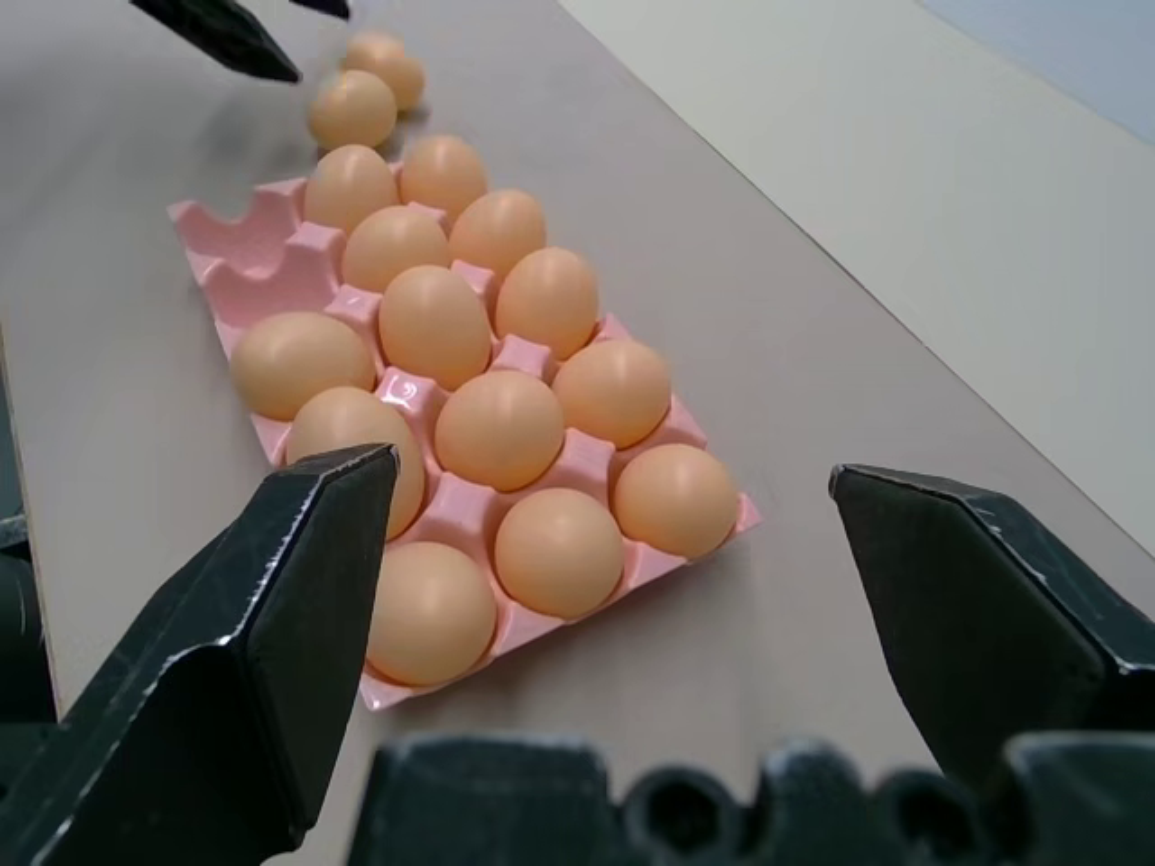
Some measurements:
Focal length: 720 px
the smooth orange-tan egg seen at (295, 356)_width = 42 mm.
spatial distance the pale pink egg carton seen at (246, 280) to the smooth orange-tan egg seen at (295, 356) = 70 mm.
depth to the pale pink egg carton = 276 mm.
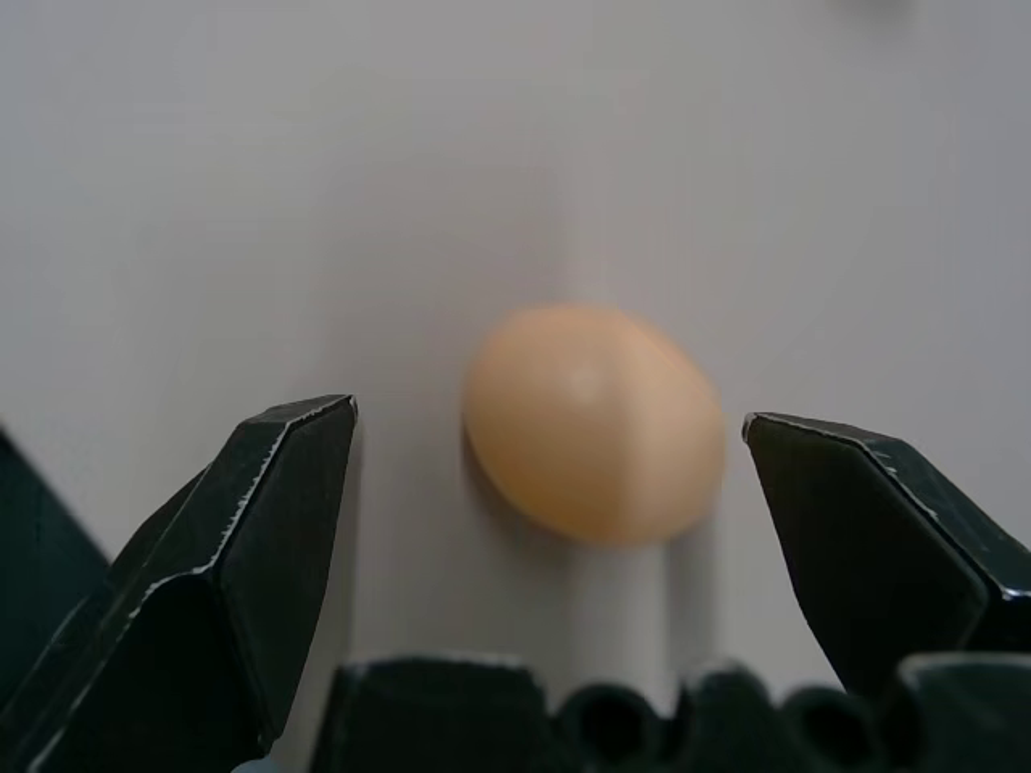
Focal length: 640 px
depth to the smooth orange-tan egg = 100 mm.
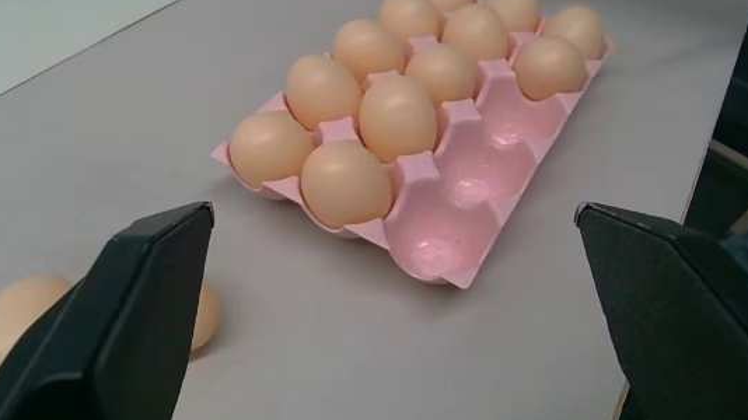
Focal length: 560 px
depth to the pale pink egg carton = 277 mm.
